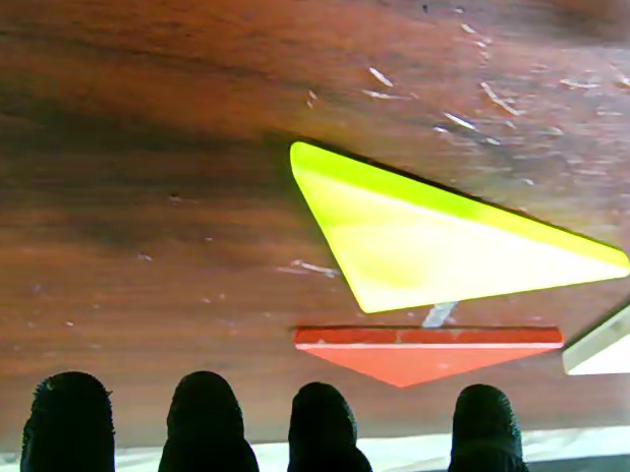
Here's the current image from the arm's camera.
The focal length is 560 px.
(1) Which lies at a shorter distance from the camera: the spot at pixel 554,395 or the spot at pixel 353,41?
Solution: The spot at pixel 353,41, I think.
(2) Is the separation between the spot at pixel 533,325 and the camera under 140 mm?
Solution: Nope
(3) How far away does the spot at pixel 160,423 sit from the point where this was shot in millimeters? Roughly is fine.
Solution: Estimated at 445 mm.
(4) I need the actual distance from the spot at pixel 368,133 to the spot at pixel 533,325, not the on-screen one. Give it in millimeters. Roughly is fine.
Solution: Best guess: 172 mm.
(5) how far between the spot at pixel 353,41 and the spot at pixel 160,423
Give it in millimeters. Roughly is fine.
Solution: 407 mm
